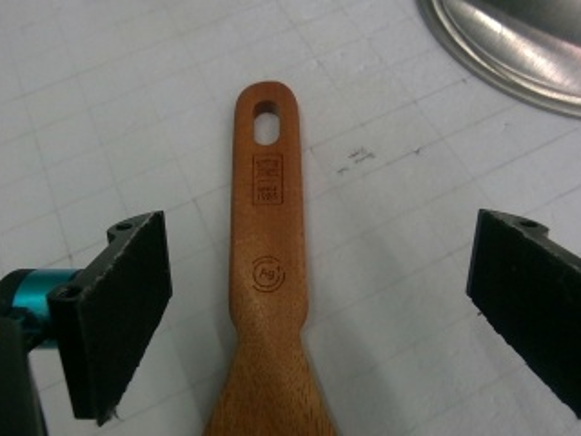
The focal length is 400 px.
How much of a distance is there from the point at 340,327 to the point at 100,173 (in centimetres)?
10.6

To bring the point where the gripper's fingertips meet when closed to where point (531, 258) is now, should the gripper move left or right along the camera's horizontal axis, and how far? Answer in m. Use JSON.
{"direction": "right", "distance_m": 0.039}

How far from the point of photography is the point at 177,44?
0.17m

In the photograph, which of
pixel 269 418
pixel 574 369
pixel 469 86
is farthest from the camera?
pixel 469 86

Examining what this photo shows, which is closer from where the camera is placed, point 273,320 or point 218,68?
point 273,320

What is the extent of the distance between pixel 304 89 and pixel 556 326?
0.405ft

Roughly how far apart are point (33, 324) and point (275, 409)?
0.07m

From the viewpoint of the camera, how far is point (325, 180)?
0.15 m

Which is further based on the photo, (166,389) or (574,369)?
(166,389)

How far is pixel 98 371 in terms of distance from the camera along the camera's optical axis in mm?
65

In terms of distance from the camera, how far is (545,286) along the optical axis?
7.2 centimetres

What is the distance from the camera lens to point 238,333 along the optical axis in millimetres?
120

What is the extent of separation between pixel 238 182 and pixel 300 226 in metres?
0.03

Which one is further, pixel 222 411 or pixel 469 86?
pixel 469 86

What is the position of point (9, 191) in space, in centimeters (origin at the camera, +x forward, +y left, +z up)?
(14.7, 10.8, 1.0)

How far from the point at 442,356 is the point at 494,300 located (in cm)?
4.7

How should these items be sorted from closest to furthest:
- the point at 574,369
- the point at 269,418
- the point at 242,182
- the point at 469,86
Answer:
the point at 574,369, the point at 269,418, the point at 242,182, the point at 469,86

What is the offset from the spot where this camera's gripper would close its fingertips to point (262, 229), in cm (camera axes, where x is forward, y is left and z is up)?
(1.7, 1.4, 0.2)

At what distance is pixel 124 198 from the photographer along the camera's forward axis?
0.14 meters

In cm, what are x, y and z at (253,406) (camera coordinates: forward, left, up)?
(11.3, 1.1, -5.4)

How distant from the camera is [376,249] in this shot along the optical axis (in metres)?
0.14

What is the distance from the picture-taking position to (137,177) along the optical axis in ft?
0.49

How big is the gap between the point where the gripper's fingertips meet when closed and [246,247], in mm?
25

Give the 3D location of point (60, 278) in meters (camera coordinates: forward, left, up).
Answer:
(0.074, 0.044, -0.012)

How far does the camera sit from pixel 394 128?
0.15 metres

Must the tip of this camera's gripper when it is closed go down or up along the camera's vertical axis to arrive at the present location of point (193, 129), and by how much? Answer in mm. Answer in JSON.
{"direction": "up", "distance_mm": 41}

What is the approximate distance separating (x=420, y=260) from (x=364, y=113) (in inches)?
2.44
